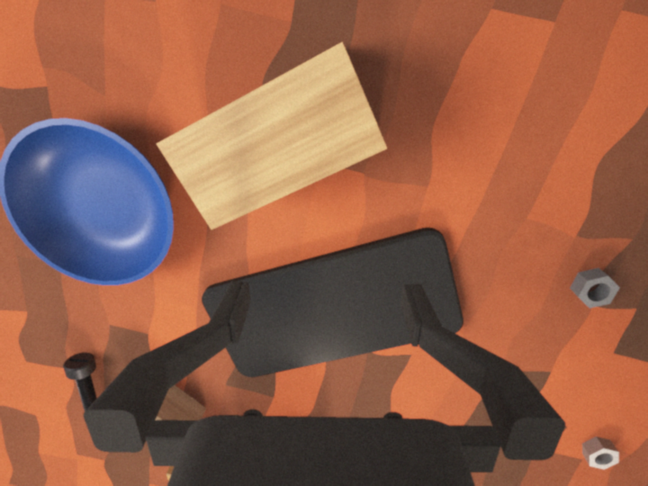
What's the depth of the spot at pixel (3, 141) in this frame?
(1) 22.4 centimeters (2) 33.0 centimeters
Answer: (1) 22.4 centimeters
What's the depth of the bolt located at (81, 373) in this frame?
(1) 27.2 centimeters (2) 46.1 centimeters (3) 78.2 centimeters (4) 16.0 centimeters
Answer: (1) 27.2 centimeters
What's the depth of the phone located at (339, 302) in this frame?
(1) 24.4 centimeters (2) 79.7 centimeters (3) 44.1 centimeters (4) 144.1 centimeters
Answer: (1) 24.4 centimeters
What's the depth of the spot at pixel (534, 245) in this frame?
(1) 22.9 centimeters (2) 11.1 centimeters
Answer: (1) 22.9 centimeters
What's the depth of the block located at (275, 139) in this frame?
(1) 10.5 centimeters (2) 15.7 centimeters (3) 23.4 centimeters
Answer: (2) 15.7 centimeters
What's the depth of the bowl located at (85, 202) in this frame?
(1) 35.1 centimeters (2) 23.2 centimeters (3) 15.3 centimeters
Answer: (2) 23.2 centimeters
